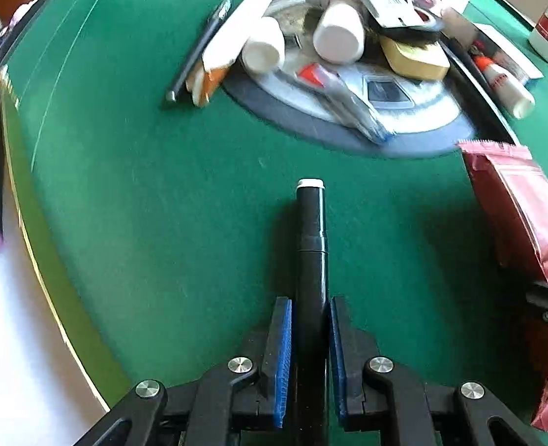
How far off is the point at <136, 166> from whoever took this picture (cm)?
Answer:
roughly 17.0 centimeters
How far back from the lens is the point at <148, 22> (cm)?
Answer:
roughly 24.2 centimeters
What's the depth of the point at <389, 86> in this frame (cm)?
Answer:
roughly 19.2 centimeters
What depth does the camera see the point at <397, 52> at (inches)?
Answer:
roughly 7.3 inches
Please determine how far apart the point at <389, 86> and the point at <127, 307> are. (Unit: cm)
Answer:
roughly 21.8 centimeters
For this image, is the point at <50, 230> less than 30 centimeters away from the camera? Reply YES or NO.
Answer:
YES
